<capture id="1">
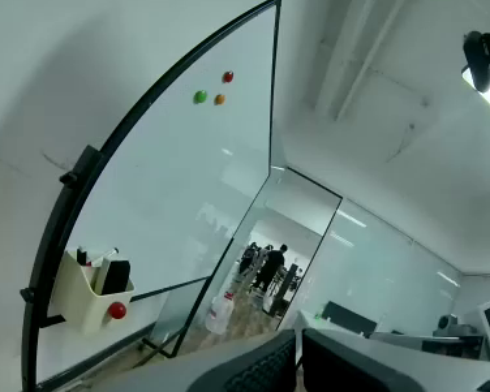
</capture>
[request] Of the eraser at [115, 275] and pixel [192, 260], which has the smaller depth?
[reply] eraser at [115, 275]
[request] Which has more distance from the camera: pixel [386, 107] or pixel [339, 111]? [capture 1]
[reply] pixel [339, 111]
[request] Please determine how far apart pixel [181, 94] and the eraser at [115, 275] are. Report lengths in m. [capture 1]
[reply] 0.36
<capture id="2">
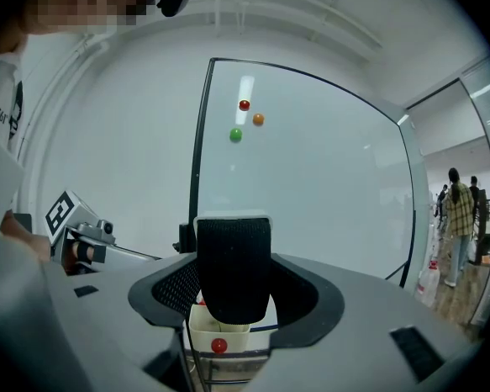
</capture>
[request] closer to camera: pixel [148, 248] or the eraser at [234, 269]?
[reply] eraser at [234, 269]
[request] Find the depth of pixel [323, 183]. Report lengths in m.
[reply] 0.33
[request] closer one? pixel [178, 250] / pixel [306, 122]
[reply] pixel [178, 250]
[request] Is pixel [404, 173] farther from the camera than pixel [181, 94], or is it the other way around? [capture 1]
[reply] pixel [404, 173]
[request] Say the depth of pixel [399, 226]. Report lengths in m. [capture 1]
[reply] 2.05
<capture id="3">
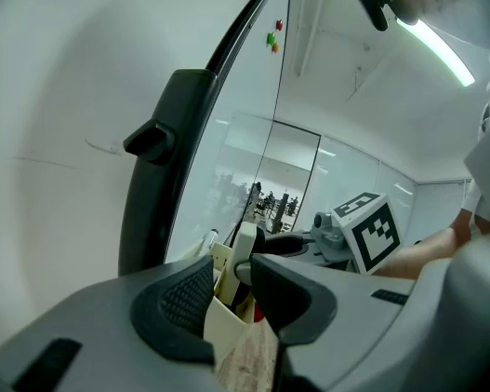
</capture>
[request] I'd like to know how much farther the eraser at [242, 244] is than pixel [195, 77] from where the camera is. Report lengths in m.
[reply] 0.09
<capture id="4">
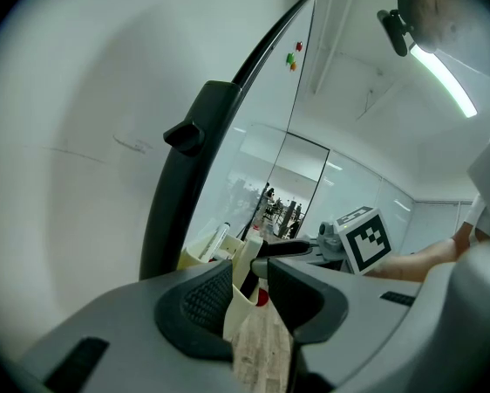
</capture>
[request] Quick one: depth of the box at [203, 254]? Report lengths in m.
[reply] 0.19
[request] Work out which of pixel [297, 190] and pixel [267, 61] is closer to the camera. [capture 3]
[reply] pixel [267, 61]
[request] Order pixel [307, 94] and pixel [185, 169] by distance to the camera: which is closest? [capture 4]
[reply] pixel [185, 169]
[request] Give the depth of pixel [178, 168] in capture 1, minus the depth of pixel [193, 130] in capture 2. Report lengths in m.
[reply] 0.23
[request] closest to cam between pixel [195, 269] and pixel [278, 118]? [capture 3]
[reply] pixel [195, 269]
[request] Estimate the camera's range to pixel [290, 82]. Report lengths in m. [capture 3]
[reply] 2.07
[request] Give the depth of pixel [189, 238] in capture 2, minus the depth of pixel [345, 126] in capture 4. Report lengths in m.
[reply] -1.65
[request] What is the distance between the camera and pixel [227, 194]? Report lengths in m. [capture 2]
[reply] 0.29
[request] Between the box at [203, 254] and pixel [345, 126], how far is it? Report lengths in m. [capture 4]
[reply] 2.93
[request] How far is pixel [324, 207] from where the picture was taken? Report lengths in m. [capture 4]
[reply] 2.01
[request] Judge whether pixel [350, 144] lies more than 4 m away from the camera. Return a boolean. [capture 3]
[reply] false
